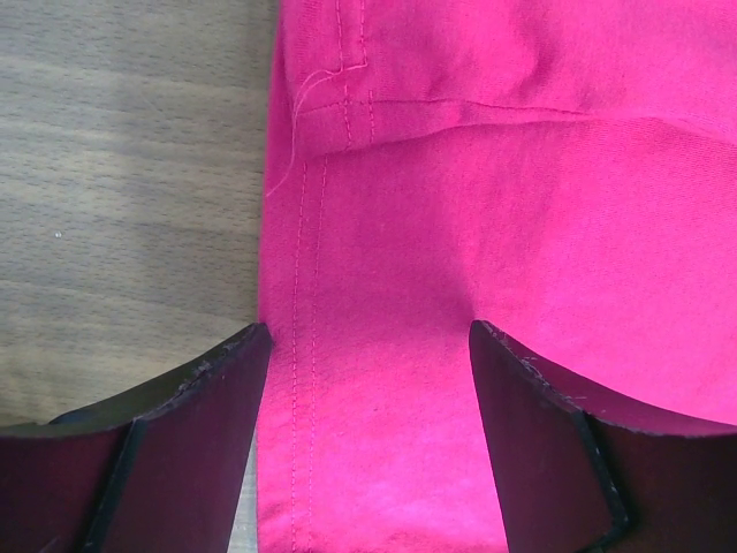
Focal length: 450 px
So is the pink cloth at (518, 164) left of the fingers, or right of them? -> Right
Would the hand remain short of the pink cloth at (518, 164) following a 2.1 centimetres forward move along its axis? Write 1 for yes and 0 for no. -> 1
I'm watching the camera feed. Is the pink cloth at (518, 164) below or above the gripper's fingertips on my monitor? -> Above
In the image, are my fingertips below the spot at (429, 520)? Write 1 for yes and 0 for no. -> 0
